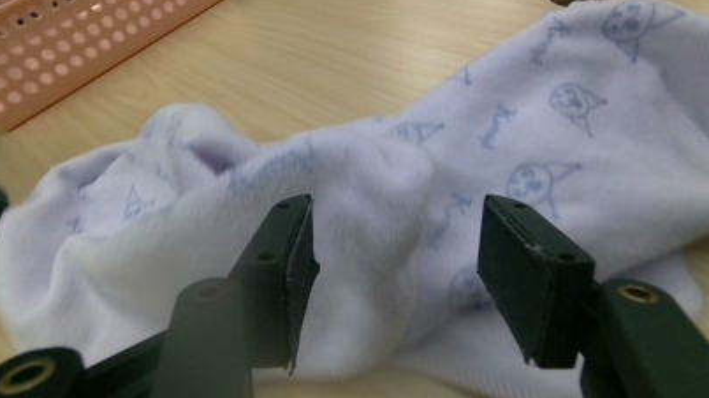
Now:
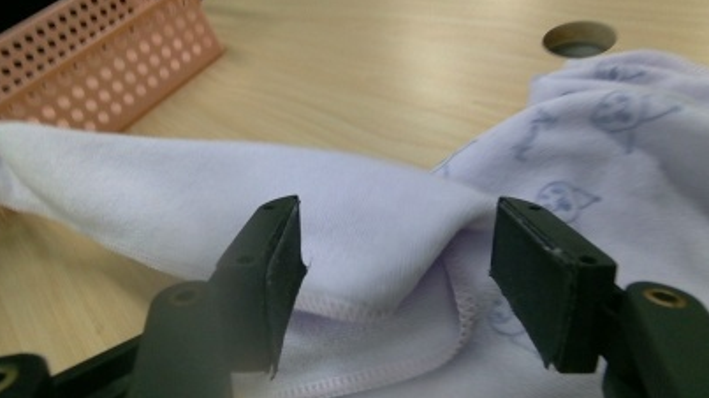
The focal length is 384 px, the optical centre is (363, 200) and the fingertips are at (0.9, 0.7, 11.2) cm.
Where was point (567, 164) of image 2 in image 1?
[578, 69]
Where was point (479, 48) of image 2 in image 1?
out of view
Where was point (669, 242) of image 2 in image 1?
[666, 140]
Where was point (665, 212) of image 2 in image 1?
[663, 116]
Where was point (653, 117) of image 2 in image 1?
[660, 23]
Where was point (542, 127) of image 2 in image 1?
[557, 35]
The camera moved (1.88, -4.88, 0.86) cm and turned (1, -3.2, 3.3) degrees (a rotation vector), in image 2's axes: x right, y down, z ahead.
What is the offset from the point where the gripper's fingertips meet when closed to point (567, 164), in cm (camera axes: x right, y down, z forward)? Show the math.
Same point in image 1: (578, 69)
Lens distortion: small
With the camera's turn undone = (578, 69) rotated by (-1, 3.2, -3.3) degrees = (598, 59)
Disparity in y = 59 - 164 = -105 px
Pixels from centre = 59 - 200 = -141 px
Depth = (focal length · move down - pixels from centre · move ahead) / disparity = (384 · (-4.88) - (-141) · 0.86) / (-105) = (-1873.92 - (-121.26)) / (-105) = -1752.66 / (-105) = 16.7 cm
Right of the camera = (x - centre x) · depth / focal length = (567 - 363) · 16.7 / 384 = 8.9 cm
Down from the camera = (y - centre y) · depth / focal length = (164 - 200) · 16.7 / 384 = -1.6 cm
Offset = (right, down, depth) - fingertips = (8.9, -1.6, 16.7) - (0.9, 0.7, 11.2) = (8.0, -2.3, 5.5) cm
Is that point where the fingertips would close? no
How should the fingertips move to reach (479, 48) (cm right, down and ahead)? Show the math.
Same point in image 1: out of view, so can't triangulate
Depth by eye ≈ 31.4 cm
Right of the camera = (x - centre x) · depth / focal length = (479 - 363) · 31.4 / 384 = 9.5 cm
Down from the camera = (y - centre y) · depth / focal length = (48 - 200) · 31.4 / 384 = -12.4 cm
Offset = (right, down, depth) - fingertips = (9.5, -12.4, 31.4) - (0.9, 0.7, 11.2) = (8.6, -13.1, 20.2) cm
Is that point where the fingertips would close? no
